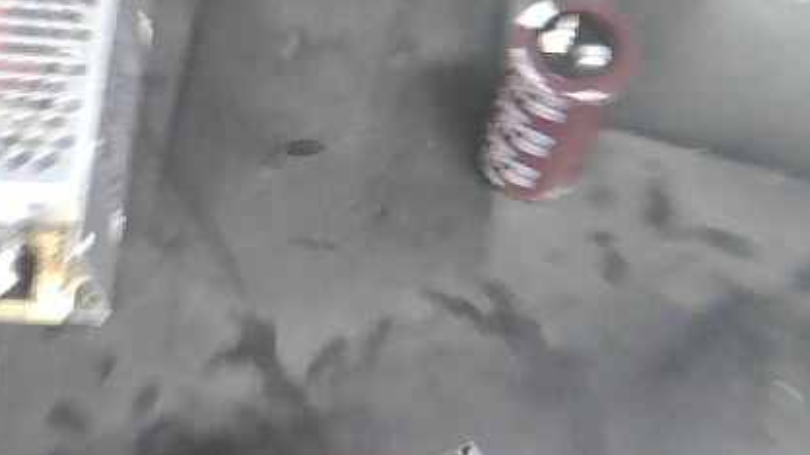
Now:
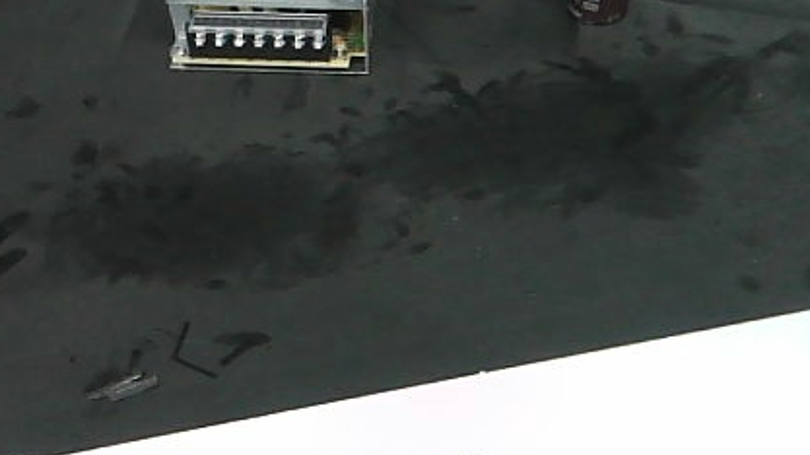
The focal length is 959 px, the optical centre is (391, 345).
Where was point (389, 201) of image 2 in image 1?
out of view
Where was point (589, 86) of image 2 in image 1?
[502, 361]
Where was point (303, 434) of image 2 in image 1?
out of view
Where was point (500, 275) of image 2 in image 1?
out of view
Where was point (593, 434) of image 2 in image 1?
out of view
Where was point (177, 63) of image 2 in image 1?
out of view
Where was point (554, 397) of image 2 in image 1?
out of view
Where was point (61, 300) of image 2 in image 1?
out of view
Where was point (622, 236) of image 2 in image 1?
out of view
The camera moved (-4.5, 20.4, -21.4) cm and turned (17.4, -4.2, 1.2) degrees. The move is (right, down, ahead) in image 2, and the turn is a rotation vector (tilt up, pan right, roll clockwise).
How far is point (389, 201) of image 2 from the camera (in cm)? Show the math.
In image 1: out of view, so can't triangulate
Depth ~ 41.2 cm
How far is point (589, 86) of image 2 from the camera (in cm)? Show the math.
In image 1: (502, 361)
Lens distortion: small
Corrected for the turn = (502, 361) rotated by (-17.4, 4.2, -1.2) degrees = (586, 662)
Disparity in y = 662 - 86 = 576 px
Pixels from centre = 662 - 345 = 317 px
Depth = (focal length * move down - pixels from centre * move ahead) / disparity = (959 * 20.4 - 317 * (-21.4)) / 576 = (19563.6 - (-6783.8)) / 576 = 26347.4 / 576 = 45.7 cm
